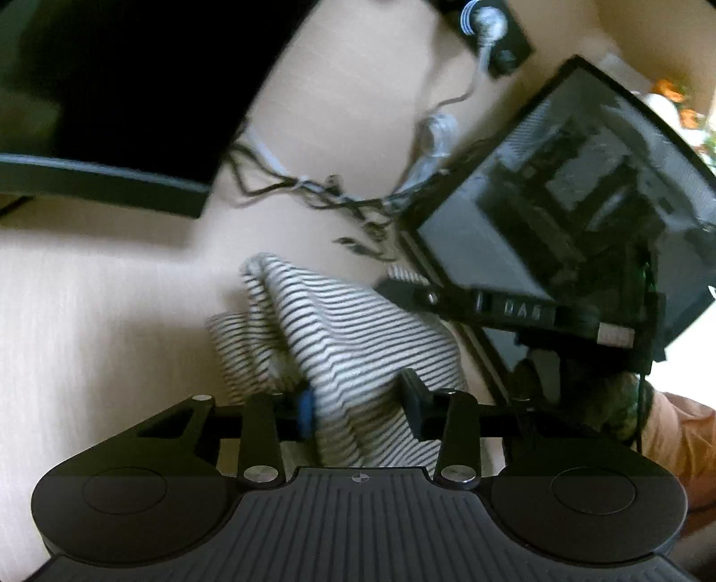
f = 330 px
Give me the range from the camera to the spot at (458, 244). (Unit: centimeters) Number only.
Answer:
45.0
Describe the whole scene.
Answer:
A black gripper in the foreground is at a striped grey and white cloth on a pale tabletop. Two dark screens stand around it with tangled cables between them, and another black robotic device is visible on the right.
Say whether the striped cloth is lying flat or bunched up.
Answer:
Bunched up
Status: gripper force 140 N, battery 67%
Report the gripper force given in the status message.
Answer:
140 N
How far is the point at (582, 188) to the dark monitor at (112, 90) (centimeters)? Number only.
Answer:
44.8
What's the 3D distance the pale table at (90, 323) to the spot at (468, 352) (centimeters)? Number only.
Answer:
42.1
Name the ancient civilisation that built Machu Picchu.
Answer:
The Inca
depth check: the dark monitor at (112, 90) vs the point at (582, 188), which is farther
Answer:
point at (582, 188)
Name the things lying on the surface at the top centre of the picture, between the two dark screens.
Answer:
Tangled cables
